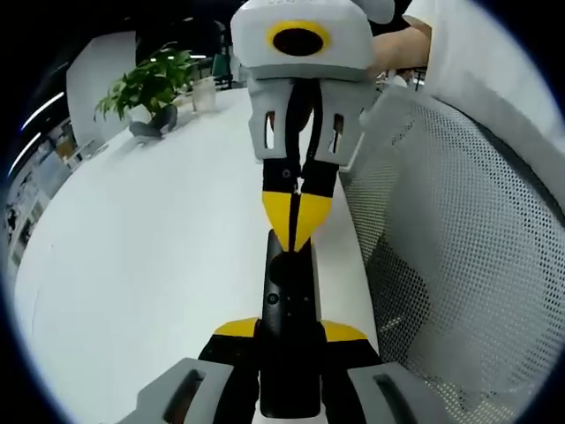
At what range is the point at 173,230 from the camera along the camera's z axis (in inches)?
7.28

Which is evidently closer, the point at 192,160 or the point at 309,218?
the point at 309,218

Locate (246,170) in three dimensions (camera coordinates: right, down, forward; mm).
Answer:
(-67, -82, 265)

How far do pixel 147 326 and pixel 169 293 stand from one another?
0.041 m

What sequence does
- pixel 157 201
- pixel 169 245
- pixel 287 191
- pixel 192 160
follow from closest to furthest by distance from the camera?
pixel 287 191 < pixel 169 245 < pixel 157 201 < pixel 192 160

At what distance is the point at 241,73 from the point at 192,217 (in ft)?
19.636

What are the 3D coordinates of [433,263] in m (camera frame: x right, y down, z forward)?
(0.125, 0.033, 0.128)

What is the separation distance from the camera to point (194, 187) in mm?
238

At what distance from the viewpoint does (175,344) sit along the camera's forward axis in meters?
0.108

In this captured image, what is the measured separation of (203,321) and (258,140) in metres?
0.147

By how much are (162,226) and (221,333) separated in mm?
171

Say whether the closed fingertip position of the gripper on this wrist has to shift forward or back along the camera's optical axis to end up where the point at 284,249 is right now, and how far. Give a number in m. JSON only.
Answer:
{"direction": "forward", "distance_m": 0.036}

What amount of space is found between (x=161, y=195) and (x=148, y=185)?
60 millimetres

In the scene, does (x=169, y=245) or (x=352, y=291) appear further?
(x=169, y=245)

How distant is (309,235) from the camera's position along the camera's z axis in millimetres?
149

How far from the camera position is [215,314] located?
131 millimetres

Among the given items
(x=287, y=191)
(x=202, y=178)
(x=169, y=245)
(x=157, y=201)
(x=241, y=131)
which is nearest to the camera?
(x=287, y=191)

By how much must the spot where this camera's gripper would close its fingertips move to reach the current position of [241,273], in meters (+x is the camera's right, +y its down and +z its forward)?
(-0.042, -0.009, 0.033)

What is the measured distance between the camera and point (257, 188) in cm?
23.7

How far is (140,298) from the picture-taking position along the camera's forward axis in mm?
128

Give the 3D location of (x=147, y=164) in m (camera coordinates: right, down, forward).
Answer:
(-0.309, -0.132, 0.297)

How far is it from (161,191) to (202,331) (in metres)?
0.221

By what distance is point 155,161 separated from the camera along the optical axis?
30.4 centimetres

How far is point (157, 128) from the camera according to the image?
40.4cm

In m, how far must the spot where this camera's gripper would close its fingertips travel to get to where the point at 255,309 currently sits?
0.032

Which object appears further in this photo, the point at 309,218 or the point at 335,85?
the point at 309,218

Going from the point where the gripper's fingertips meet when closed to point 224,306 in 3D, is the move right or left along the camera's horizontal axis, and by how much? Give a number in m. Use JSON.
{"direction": "left", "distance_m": 0.052}
